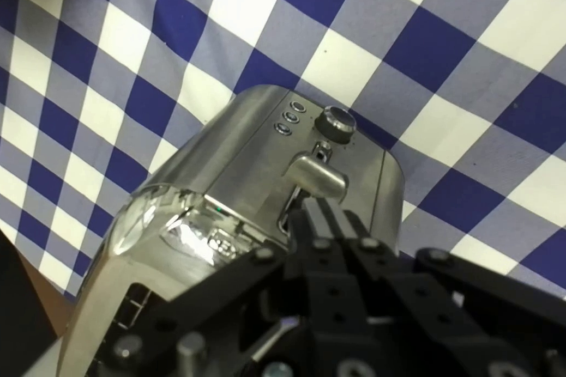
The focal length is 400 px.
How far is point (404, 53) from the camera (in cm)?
28.3
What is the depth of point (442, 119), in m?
0.29
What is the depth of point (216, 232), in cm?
18.8
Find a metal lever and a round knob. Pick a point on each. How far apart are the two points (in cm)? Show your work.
Metal lever: pixel (319, 177), depth ≈ 22.4 cm
Round knob: pixel (336, 125), depth ≈ 26.3 cm
Difference across the image ≈ 3.9 cm
Depth difference = 26.3 - 22.4 = 3.9 cm
Total distance = √(difference across the image² + depth difference²) = √(3.9² + 3.9²) = 5.5 cm
